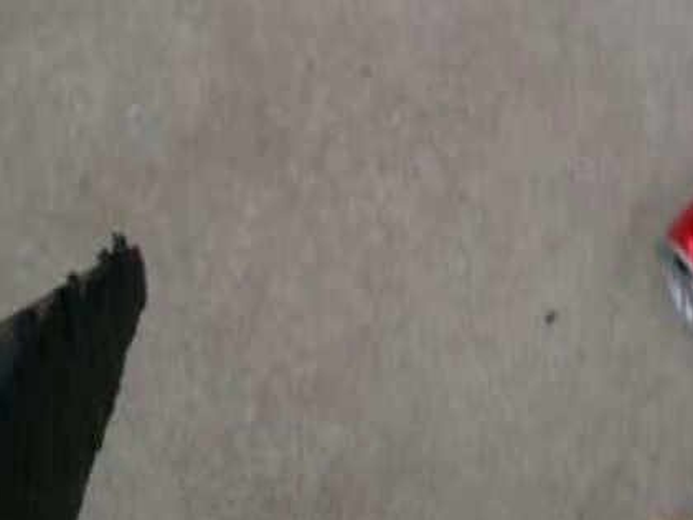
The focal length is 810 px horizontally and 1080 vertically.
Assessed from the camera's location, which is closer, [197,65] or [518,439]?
[518,439]

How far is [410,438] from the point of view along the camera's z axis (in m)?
0.440

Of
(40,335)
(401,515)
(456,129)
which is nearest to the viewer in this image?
(40,335)

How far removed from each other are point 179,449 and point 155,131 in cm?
16.1

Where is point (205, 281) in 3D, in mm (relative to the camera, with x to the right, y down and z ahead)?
(-84, 10, 486)

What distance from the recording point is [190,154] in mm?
517

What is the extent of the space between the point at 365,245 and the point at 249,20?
15.1 centimetres

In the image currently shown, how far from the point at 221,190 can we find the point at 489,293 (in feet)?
0.563

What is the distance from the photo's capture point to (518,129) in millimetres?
496

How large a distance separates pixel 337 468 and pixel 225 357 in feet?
0.272

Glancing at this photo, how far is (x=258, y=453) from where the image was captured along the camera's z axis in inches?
17.62

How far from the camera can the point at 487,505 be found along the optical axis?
1.391ft

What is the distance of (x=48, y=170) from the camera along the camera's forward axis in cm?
52.5

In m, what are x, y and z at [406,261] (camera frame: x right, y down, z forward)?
(0.035, 0.001, 0.475)

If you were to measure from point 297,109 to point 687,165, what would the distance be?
0.799 feet

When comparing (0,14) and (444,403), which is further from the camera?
(0,14)

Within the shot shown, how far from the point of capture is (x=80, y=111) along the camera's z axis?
538mm

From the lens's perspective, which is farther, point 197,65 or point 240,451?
point 197,65

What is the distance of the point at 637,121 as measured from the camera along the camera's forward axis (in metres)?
0.489

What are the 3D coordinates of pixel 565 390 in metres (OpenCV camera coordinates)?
(0.121, 0.054, 0.439)

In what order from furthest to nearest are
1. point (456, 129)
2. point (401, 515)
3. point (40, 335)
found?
point (456, 129)
point (401, 515)
point (40, 335)

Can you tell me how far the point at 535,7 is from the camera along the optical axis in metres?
0.526

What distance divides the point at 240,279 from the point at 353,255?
68mm
